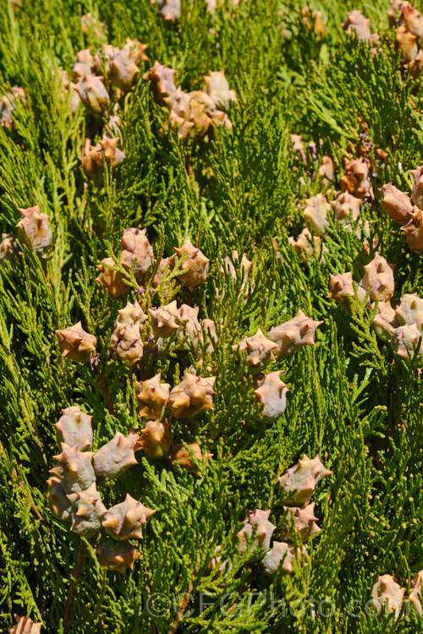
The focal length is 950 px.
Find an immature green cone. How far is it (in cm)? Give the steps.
Location: (301, 481)
Opposite edges: (283, 502), (319, 460)
Apparent size = sqrt((319 - 283)^2 + (502 - 460)^2) = 55 px
Actual size ≈ 1.9 cm
Distance from the camera = focal length * actual size / apparent size = 950 * 1.9 / 55 = 32.8 cm
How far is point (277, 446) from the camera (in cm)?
33.3
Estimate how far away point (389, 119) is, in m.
0.43
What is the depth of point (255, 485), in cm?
33.5
